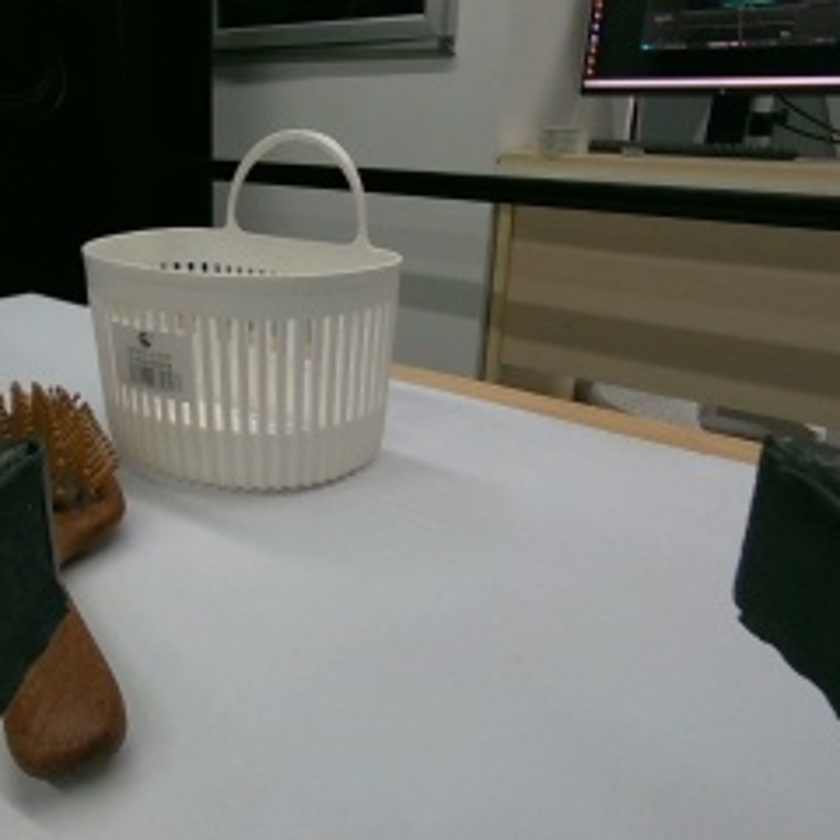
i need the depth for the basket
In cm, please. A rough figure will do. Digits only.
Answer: 31
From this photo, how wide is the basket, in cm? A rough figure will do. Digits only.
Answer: 14
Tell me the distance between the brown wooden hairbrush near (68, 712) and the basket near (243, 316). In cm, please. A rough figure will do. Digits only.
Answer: 17
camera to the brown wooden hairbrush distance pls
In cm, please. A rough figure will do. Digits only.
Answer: 19
